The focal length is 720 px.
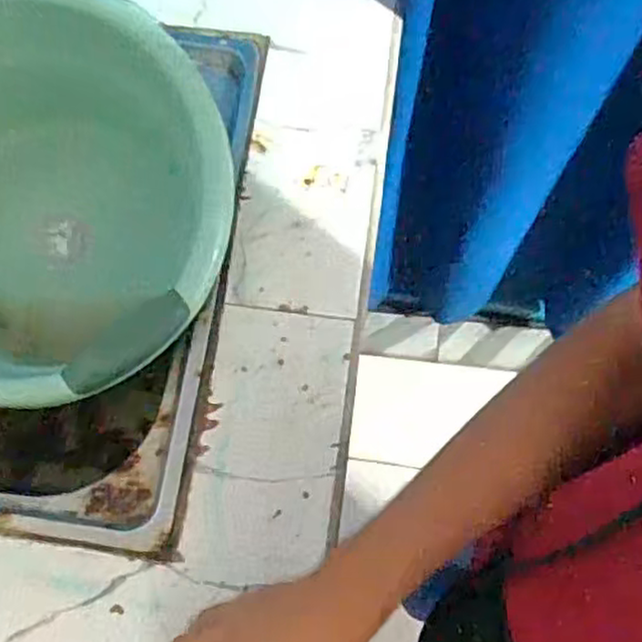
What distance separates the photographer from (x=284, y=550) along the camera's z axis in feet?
1.70

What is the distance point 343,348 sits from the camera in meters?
0.58

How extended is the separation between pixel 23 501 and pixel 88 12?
1.313ft

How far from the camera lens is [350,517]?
1284 millimetres

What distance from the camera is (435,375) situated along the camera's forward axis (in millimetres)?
1435

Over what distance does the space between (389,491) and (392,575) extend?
914mm

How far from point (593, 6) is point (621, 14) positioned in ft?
0.12

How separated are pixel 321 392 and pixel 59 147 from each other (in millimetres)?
377

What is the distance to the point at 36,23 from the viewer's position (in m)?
0.62

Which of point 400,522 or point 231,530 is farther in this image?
point 231,530

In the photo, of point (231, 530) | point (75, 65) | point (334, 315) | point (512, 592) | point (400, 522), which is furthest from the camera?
point (75, 65)

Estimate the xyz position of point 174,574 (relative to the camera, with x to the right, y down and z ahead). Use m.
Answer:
(-0.109, 0.189, 0.505)

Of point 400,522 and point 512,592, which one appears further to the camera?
point 400,522

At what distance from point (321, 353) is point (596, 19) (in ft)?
1.54

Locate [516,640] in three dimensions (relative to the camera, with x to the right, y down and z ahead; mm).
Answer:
(107, 177, 381)

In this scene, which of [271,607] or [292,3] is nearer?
[271,607]

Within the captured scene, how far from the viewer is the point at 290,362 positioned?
1.902 feet

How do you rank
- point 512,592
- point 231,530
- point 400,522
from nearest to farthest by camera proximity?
1. point 512,592
2. point 400,522
3. point 231,530

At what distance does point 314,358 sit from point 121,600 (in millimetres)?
238

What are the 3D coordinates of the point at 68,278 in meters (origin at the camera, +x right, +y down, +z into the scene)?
(-0.268, -0.040, 0.752)

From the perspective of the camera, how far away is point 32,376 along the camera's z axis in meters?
0.56

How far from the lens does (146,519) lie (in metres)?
0.53

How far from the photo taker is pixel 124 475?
1.806ft
